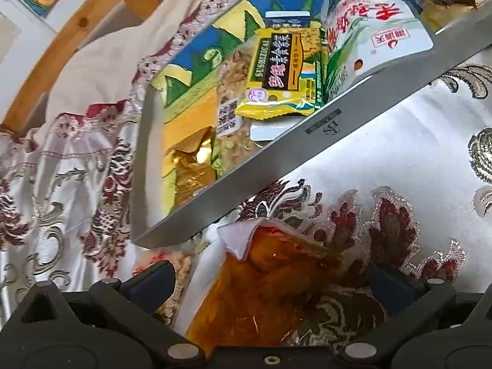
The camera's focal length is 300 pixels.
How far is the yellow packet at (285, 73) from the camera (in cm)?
20.1
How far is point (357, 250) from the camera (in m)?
0.153
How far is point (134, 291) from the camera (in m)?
0.096
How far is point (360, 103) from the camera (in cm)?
16.2
